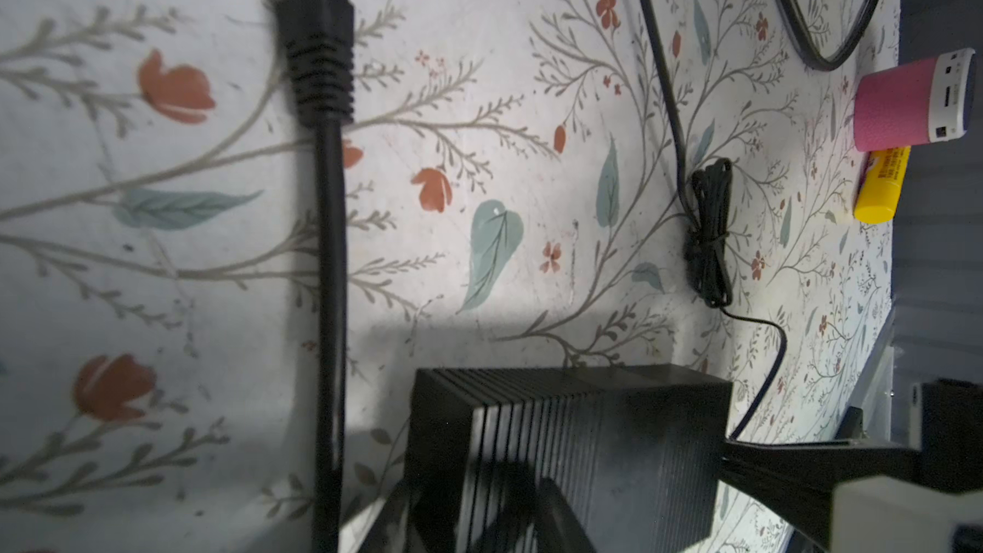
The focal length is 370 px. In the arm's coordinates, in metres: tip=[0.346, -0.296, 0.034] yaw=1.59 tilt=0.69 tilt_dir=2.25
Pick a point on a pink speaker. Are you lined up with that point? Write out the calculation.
Pink speaker: pixel (904, 104)
Going straight down, the gripper lands at: (470, 504)
Gap right in the picture ≈ 0.400 m
Gap up in the picture ≈ 0.175 m
Picture right, in the arm's axes = (cos(yaw), sin(yaw)) = (cos(1.59), sin(1.59)) = (-0.019, 1.000)
Picture up, in the arm's axes = (-sin(yaw), cos(yaw)) = (-1.000, -0.019)
Move = gap right × picture right + gap up × picture up = 0.400 × (-0.019, 1.000) + 0.175 × (-1.000, -0.019) = (-0.183, 0.397) m
Target = tip + move = (0.346, -0.296) + (-0.183, 0.397) = (0.163, 0.101) m
Length of the move = √((-0.183)² + 0.397²) = 0.437 m
Lined up (within 0.02 m)? 0.437 ≥ 0.02, so no
